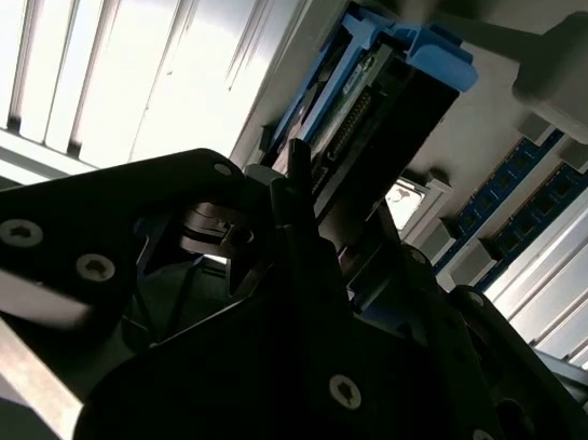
Is the surface at (352,134) less than 3 inches away from where the picture was taken?
Answer: Nope.
camera to the surface at (576,349) distance pls
Answer: 14.7 inches.
Given the surface at (324,0) and the surface at (521,406), return the one farther from the camera.
Answer: The surface at (324,0).
The surface at (179,263) — depth?
Answer: 4.5 inches.
Is the surface at (538,296) more remote from the camera than the surface at (190,82)?
Answer: Yep.
